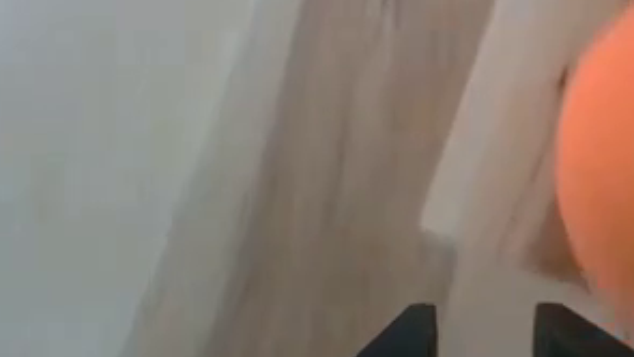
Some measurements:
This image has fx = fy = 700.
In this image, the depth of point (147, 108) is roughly 140 millimeters.
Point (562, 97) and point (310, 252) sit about 61 millimeters from each other.
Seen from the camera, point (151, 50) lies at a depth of 141 millimeters.
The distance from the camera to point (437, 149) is 140 millimeters.
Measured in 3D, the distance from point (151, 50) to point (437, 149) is 58 millimeters.
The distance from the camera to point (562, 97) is 142 millimeters.
